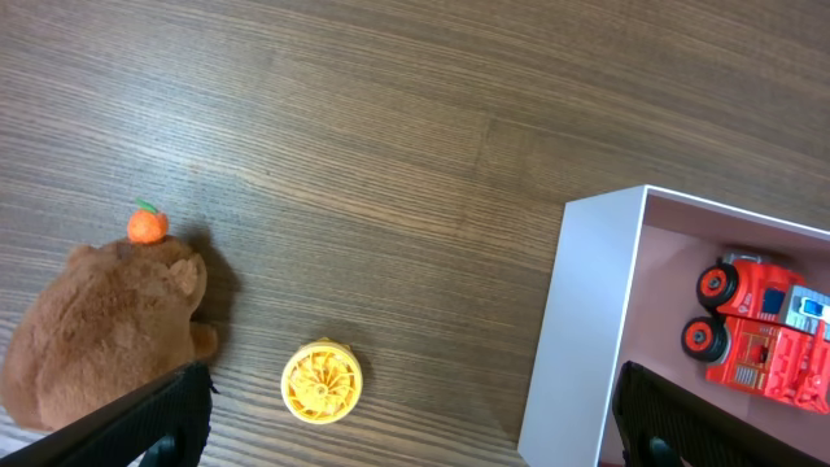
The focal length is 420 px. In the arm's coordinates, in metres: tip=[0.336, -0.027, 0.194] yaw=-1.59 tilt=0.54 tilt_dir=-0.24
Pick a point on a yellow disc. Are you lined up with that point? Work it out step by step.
Yellow disc: pixel (320, 374)
Spot straight below the gripper: (376, 300)
Gap right in the image ≈ -0.035 m
Gap up in the image ≈ -0.044 m
Image right, in the arm's axes = (cos(yaw), sin(yaw)) = (cos(-1.59), sin(-1.59)) = (-0.019, -1.000)
Image up, in the arm's axes = (-sin(yaw), cos(yaw)) = (1.000, -0.019)
Move = gap right × image right + gap up × image up = -0.035 × (-0.019, -1.000) + (-0.044) × (1.000, -0.019) = (-0.043, 0.036) m
Goal = tip + move = (0.336, -0.027) + (-0.043, 0.036) = (0.293, 0.009) m
Length of the move = √((-0.043)² + 0.036²) = 0.056 m
Lined up (within 0.02 m)? 0.056 ≥ 0.02, so no
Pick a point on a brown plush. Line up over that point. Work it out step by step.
Brown plush: pixel (108, 332)
Spot straight below the gripper: (376, 300)
Gap right in the image ≈ -0.134 m
Gap up in the image ≈ -0.008 m
Image right, in the arm's axes = (cos(yaw), sin(yaw)) = (cos(-1.59), sin(-1.59)) = (-0.019, -1.000)
Image up, in the arm's axes = (-sin(yaw), cos(yaw)) = (1.000, -0.019)
Move = gap right × image right + gap up × image up = -0.134 × (-0.019, -1.000) + (-0.008) × (1.000, -0.019) = (-0.005, 0.134) m
Goal = tip + move = (0.336, -0.027) + (-0.005, 0.134) = (0.331, 0.107) m
Length of the move = √((-0.005)² + 0.134²) = 0.134 m
Lined up before moving (within 0.02 m)? 0.134 ≥ 0.02, so no
